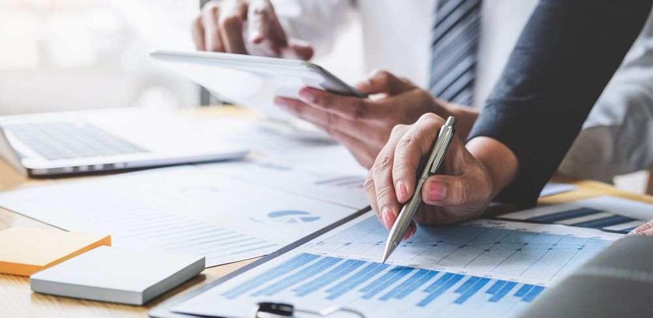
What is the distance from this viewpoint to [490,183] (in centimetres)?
58

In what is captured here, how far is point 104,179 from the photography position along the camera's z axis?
762 mm

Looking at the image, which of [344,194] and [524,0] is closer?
[344,194]

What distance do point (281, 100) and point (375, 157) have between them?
16 centimetres

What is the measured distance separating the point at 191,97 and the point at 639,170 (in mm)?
3078

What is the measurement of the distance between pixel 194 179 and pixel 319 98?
201mm

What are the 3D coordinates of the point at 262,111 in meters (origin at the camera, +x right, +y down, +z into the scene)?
(-0.12, -0.09, 1.05)

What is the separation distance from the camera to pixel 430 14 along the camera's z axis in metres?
1.39

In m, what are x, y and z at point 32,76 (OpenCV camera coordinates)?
(-1.86, -0.52, 3.64)

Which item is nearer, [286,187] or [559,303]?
[559,303]

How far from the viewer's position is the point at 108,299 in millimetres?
387

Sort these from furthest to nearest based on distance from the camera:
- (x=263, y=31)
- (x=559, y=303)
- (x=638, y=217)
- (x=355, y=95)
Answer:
(x=263, y=31) > (x=355, y=95) > (x=638, y=217) > (x=559, y=303)

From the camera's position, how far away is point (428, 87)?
1.24 metres

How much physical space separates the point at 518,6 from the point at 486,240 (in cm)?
84

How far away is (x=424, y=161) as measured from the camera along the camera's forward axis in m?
0.53

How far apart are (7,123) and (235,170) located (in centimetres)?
50

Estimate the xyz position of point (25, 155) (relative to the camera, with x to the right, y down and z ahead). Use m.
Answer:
(-0.43, -0.01, 0.83)

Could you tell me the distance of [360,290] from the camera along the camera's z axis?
1.32ft

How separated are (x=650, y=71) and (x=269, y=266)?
887 mm

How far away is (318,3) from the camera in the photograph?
1.52 m

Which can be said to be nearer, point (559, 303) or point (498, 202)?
point (559, 303)

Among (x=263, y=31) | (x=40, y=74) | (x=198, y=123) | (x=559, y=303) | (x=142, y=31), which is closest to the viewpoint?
(x=559, y=303)

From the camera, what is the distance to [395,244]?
0.46 meters
